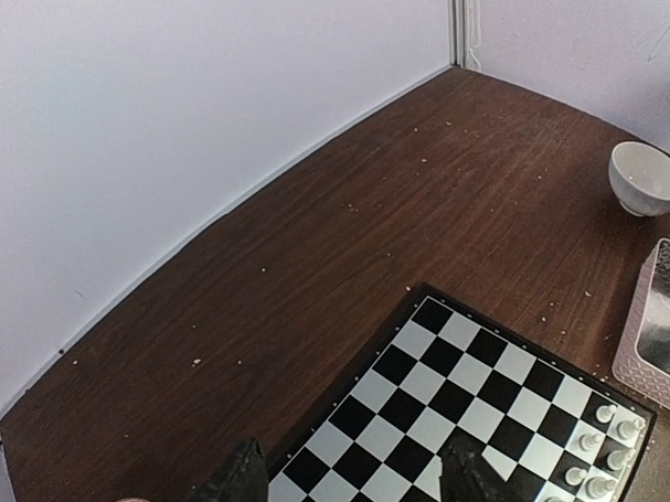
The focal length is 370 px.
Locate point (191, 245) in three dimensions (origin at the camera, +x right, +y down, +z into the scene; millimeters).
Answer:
(-208, -9, 513)

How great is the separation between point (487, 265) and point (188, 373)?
1.181 feet

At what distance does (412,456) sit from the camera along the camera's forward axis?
27.3 centimetres

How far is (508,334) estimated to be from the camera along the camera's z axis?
0.324m

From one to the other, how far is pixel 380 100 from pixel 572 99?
0.406m

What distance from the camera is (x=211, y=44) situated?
0.418 meters

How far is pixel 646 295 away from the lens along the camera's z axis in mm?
284

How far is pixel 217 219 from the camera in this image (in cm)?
54.0

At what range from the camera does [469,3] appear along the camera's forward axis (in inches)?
25.60

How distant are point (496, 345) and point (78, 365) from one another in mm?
523

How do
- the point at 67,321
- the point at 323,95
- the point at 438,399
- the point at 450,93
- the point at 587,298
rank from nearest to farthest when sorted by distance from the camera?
the point at 438,399, the point at 587,298, the point at 67,321, the point at 323,95, the point at 450,93

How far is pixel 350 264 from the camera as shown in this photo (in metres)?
0.435

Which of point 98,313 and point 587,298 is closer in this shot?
point 587,298

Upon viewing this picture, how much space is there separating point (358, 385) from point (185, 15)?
46.6 cm

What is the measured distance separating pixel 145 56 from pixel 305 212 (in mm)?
297

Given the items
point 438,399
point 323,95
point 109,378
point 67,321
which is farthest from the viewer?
point 323,95

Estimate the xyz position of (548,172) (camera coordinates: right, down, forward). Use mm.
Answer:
(307, -116, 470)

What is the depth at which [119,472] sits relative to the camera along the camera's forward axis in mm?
314

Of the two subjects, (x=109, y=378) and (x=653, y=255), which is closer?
(x=653, y=255)

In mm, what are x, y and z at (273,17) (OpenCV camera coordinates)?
(-90, -331, 451)

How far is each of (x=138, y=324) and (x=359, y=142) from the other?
1.414ft

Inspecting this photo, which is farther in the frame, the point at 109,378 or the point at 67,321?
the point at 67,321

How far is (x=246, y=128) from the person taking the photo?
0.523 meters
